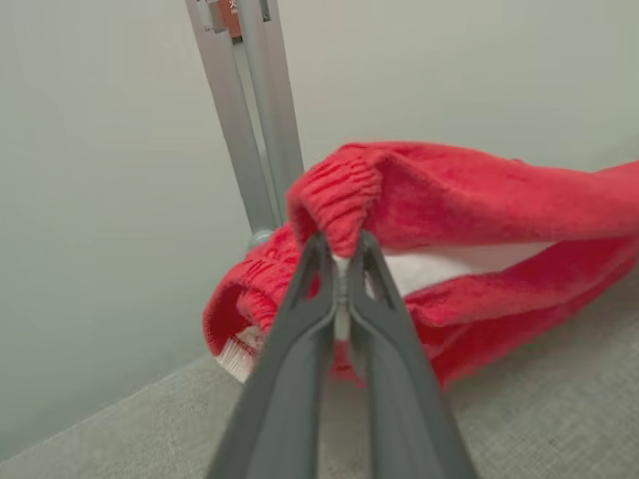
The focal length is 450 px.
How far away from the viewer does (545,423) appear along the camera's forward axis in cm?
17.4

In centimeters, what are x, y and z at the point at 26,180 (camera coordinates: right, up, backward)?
(-26.0, 5.3, -39.2)

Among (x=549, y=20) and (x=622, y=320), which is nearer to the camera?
(x=622, y=320)

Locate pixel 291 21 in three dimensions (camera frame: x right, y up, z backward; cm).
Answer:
(-2.7, 21.3, -42.2)

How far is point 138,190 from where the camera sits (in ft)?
1.45

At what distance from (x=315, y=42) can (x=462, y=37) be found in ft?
0.64

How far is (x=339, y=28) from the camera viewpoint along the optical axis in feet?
1.47

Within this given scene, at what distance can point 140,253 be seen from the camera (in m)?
0.48

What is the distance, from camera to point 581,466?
158 millimetres

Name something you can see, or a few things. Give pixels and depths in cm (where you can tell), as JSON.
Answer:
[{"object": "garment", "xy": [518, 197]}, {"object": "metal post", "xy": [267, 70], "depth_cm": 43.9}]

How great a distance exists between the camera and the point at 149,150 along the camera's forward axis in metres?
0.43

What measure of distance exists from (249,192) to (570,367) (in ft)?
1.24

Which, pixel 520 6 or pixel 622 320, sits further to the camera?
pixel 520 6

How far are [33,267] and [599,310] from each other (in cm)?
47.0

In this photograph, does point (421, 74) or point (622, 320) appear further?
point (421, 74)

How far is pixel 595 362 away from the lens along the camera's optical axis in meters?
0.19

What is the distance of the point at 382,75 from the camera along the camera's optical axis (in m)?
0.50

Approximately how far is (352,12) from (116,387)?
1.663 ft
